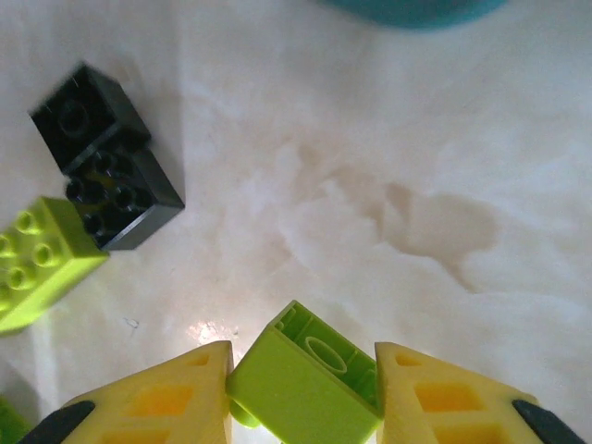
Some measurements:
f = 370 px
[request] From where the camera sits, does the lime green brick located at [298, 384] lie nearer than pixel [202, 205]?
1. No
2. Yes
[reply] 2.
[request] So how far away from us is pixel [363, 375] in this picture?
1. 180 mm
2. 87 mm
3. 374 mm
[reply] 2.
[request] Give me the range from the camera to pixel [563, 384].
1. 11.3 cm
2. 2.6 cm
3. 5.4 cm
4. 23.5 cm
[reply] 1.
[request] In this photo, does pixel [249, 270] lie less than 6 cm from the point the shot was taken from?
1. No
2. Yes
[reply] 1.
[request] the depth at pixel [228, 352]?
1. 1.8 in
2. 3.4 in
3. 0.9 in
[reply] 2.
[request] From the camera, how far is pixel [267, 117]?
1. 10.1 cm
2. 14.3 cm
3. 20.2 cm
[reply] 2.
